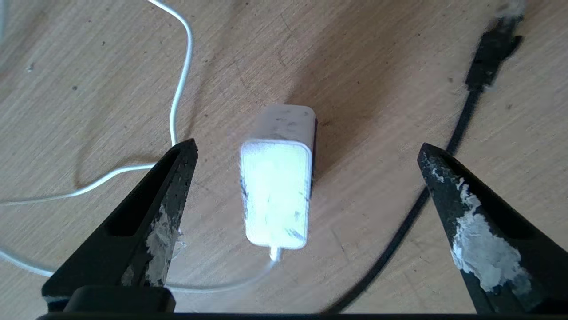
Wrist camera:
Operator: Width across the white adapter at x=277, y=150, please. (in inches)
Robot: 1.1 inches.
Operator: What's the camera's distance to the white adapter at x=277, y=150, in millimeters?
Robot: 112 millimeters.
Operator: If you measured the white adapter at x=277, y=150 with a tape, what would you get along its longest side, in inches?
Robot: 2.7 inches.
